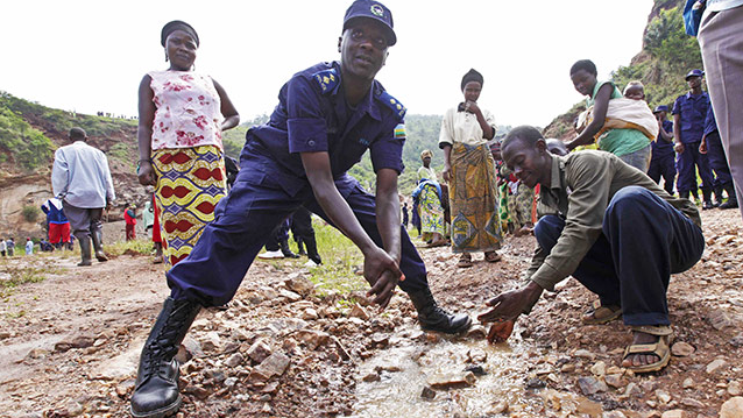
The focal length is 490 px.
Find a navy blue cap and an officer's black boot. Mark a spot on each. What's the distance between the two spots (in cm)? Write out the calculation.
Navy blue cap: pixel (372, 14), depth ≈ 140.6 cm
Officer's black boot: pixel (162, 363), depth ≈ 135.9 cm
Gap in the image plane ≈ 115.2 cm
Depth gap = 140.6 - 135.9 = 4.7 cm
Total distance = √(gap in the image plane² + depth gap²) = √(115.2² + 4.7²) = 115.3 cm
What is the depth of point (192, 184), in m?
2.024
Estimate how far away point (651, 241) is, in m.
1.423
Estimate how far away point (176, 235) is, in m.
2.001
